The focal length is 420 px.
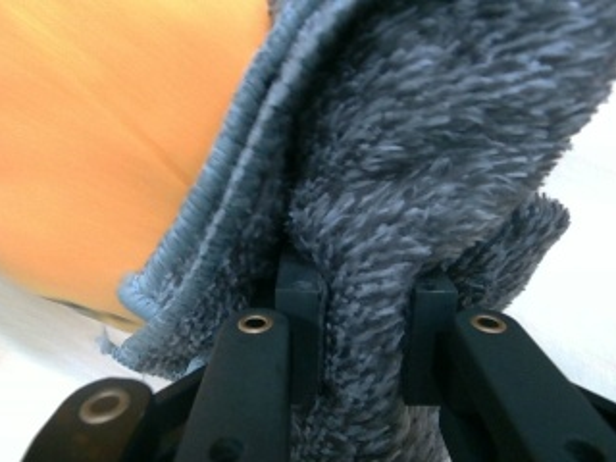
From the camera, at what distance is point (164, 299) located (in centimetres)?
8.4

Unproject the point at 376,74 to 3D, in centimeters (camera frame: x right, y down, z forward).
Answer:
(1.1, -2.5, 6.8)

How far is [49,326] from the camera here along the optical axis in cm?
16.0

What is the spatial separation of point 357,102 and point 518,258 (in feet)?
0.16

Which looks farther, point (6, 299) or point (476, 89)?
point (6, 299)

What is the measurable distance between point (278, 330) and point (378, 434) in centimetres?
3.1

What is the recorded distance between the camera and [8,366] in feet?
0.51

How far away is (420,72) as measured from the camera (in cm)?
6.5

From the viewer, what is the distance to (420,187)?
0.07m

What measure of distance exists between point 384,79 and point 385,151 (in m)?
0.01

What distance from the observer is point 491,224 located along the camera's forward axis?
72 millimetres

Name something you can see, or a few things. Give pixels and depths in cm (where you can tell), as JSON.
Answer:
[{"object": "grey cloth", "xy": [424, 164], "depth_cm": 7.0}, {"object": "orange toy", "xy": [66, 124]}]

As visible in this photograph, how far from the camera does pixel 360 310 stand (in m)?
0.07

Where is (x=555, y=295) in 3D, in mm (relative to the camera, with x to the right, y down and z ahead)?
(93, 24, 155)

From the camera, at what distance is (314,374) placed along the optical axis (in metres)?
0.08

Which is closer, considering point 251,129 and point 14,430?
point 251,129

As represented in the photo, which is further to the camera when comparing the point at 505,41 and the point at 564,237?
the point at 564,237

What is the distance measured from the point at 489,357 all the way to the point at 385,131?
0.04 metres
